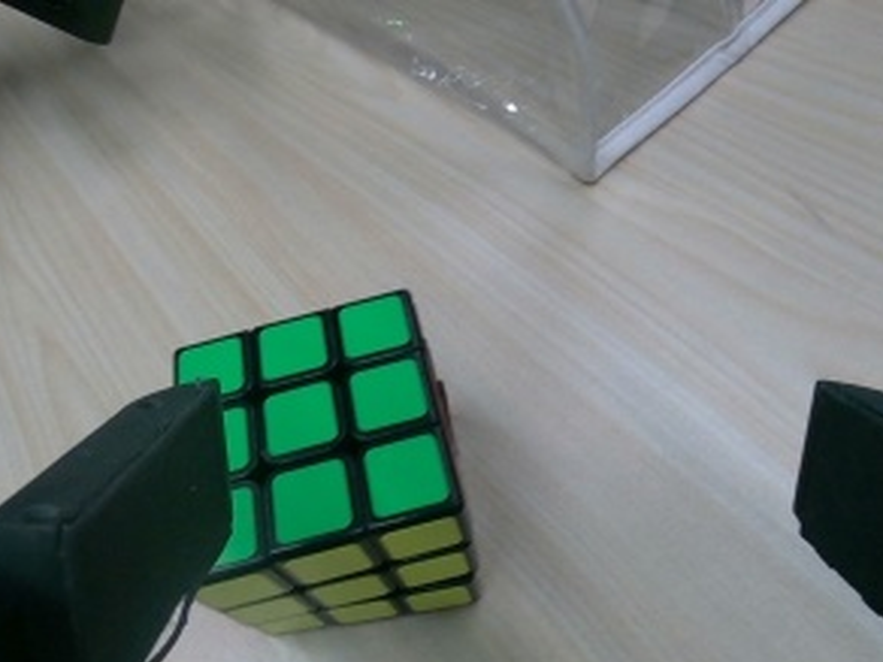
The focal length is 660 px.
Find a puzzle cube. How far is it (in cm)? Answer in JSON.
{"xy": [349, 545], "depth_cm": 12.2}
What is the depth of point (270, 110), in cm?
29.3
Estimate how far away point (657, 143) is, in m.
0.250
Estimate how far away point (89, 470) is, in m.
0.068
